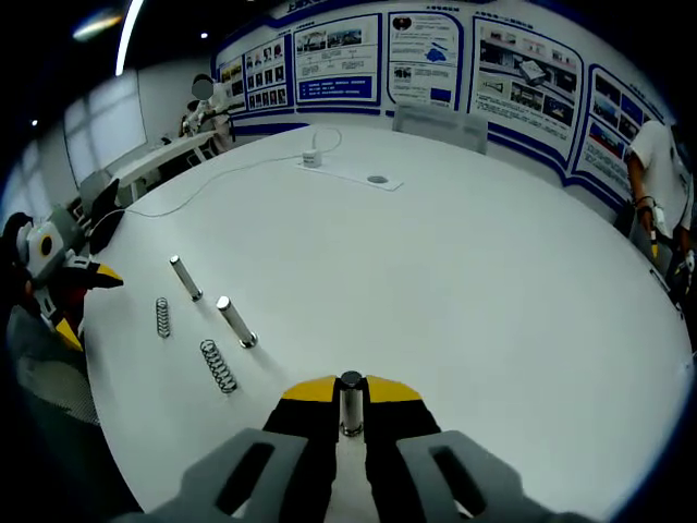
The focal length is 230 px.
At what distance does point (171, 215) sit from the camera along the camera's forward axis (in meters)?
0.37

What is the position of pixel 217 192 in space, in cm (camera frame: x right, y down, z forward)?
(-30.1, -17.1, 42.8)

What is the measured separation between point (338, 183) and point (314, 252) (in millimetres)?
209

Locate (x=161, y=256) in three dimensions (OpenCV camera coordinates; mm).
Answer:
(-305, -20, 274)

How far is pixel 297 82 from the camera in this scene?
6.757 ft

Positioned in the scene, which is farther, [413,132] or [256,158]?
[413,132]

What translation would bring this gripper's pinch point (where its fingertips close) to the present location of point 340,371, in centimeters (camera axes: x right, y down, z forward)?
(-1.4, 1.9, 4.5)

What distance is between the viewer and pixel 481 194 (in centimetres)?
41.8

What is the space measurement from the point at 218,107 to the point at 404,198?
2.56 metres

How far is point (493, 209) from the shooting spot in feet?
1.22

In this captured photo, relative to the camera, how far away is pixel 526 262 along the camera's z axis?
266 millimetres

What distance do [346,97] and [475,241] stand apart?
242.5cm

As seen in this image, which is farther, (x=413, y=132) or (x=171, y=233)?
(x=413, y=132)

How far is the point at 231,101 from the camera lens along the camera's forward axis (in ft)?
9.34

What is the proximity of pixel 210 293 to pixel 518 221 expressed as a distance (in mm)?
509

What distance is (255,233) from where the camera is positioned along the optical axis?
0.31m

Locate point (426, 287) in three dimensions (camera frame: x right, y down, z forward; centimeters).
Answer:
(7.8, 1.9, 23.5)

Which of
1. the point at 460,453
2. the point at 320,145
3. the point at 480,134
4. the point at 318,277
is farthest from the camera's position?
the point at 480,134

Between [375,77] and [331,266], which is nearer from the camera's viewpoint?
[331,266]

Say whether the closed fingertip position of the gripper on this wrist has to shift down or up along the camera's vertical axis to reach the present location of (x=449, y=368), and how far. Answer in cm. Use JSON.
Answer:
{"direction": "down", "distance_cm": 2.2}

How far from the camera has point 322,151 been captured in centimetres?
58.6

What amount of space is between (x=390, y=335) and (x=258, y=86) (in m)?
3.77

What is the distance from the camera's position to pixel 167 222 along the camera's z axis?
349 mm

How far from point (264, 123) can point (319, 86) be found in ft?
4.24

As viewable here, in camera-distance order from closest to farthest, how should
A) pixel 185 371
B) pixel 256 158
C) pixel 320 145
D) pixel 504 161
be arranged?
1. pixel 185 371
2. pixel 256 158
3. pixel 320 145
4. pixel 504 161

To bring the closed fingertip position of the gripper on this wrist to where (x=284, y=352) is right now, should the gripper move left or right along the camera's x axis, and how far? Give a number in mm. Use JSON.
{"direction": "left", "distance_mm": 62}

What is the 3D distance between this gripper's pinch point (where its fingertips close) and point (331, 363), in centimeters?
5.6
